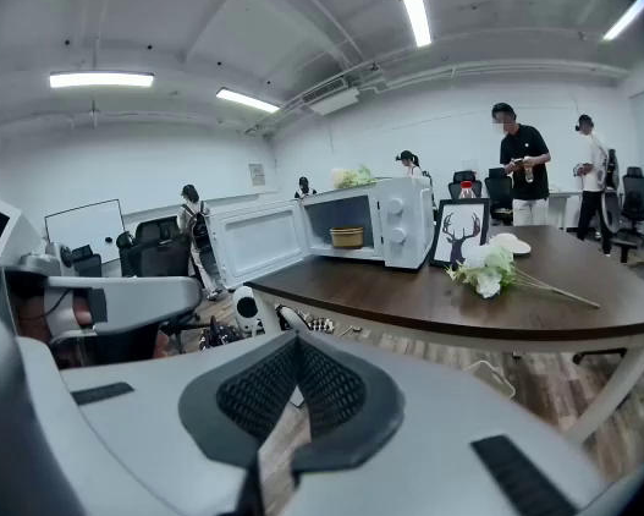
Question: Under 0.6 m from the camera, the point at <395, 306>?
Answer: yes

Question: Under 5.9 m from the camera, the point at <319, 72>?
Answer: yes

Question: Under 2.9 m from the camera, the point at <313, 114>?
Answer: no

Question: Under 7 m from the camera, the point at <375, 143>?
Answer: yes

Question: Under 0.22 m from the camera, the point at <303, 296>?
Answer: no

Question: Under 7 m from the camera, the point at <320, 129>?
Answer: yes

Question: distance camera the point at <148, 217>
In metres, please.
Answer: Close to 2.37 m.

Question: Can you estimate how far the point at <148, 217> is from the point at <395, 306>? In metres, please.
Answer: Looks like 3.81 m.

